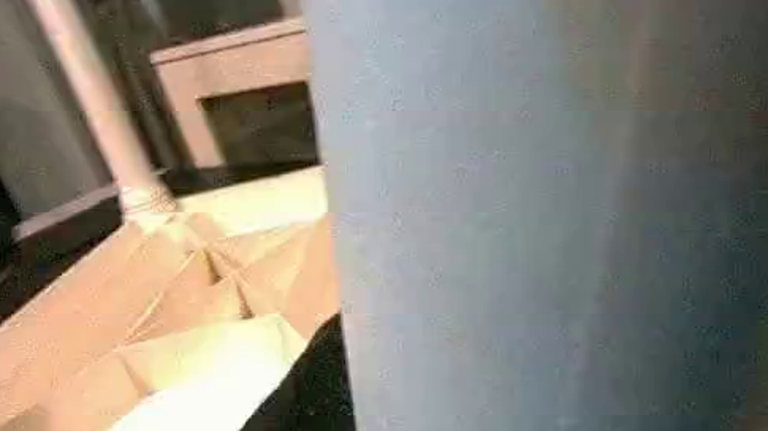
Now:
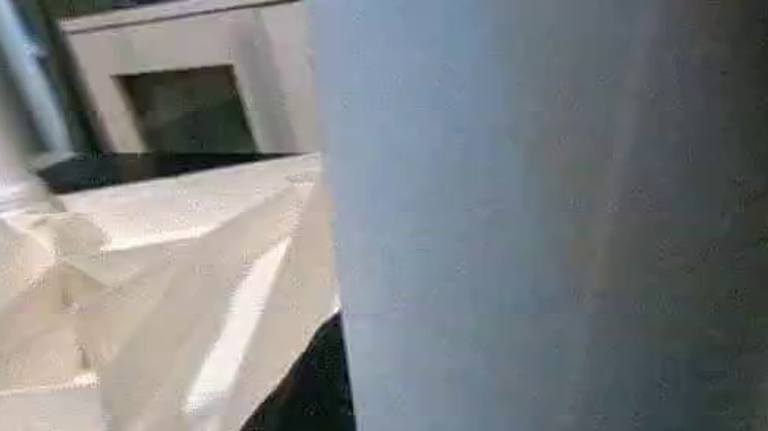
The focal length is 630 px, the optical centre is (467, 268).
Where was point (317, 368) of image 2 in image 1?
on the gripper
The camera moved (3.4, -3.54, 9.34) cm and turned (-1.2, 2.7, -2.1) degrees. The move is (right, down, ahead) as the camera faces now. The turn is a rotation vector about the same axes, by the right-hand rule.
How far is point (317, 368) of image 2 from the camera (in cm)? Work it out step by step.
In image 1: it moves with the camera, so can't triangulate
Estimated depth ≈ 8.5 cm
